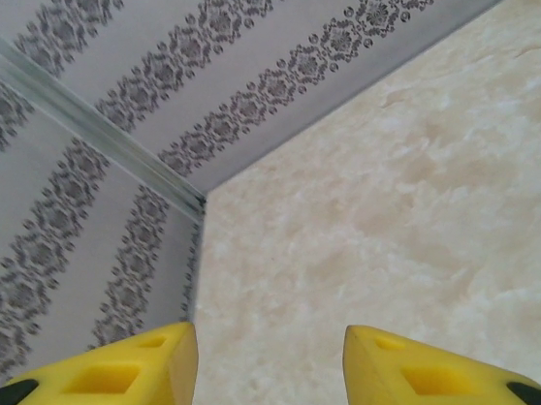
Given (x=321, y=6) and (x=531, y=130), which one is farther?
(x=321, y=6)

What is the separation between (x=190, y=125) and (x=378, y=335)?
61.5 centimetres

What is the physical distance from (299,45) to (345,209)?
10.49 inches

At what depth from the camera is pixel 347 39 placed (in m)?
0.560

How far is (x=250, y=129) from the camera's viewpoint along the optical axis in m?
0.662

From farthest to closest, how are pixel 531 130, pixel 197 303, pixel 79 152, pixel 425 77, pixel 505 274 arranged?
pixel 79 152 > pixel 197 303 > pixel 425 77 > pixel 531 130 > pixel 505 274

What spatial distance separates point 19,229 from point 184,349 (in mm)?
485

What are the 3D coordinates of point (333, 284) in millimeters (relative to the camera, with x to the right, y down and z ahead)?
(68, 89, 414)

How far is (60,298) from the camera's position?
46.8cm

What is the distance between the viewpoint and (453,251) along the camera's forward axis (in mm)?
348

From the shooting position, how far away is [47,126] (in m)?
0.573

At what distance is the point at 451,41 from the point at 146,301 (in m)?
0.570

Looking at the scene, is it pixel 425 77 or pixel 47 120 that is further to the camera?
pixel 47 120

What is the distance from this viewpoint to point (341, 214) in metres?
0.464

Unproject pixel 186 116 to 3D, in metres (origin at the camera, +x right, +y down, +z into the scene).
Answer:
(-0.141, -0.145, 0.642)

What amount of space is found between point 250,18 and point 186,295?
1.470 feet

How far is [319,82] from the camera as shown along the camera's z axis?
60.7 centimetres

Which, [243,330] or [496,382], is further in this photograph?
[243,330]

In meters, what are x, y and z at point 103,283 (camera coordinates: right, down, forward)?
(-0.234, 0.113, 0.529)

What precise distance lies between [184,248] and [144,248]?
3.61 inches

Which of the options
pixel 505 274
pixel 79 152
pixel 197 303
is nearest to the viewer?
pixel 505 274

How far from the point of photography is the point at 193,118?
0.645 meters

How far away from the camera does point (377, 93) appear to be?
552 mm
